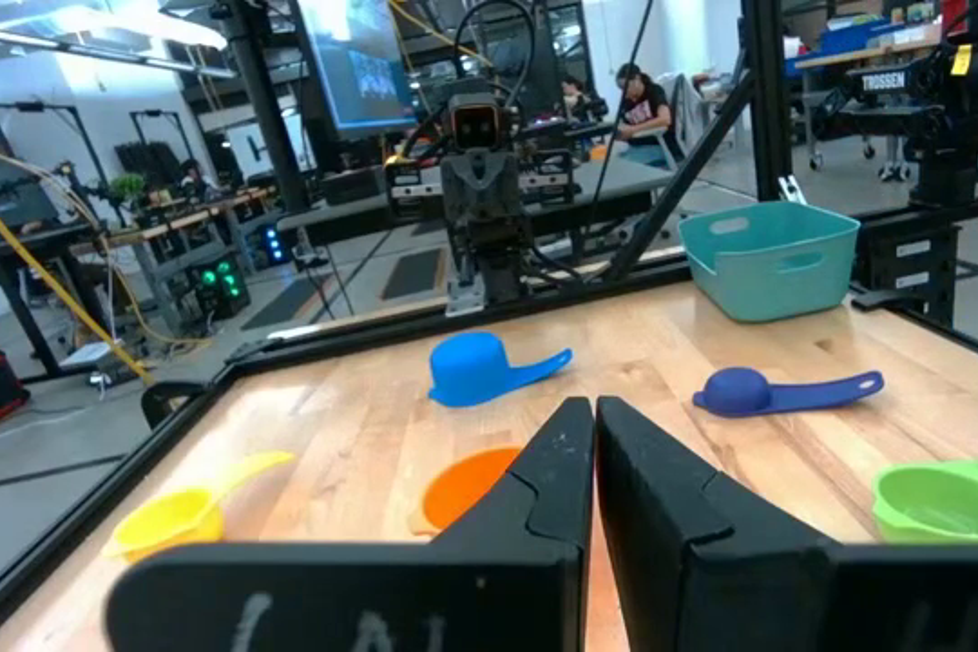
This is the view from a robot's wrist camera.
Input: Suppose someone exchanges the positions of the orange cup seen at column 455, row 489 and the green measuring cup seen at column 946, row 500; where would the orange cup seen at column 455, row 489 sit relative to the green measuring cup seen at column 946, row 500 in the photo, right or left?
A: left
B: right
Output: B
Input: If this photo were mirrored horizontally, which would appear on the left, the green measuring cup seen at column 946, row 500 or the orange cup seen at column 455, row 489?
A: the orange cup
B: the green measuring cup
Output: B
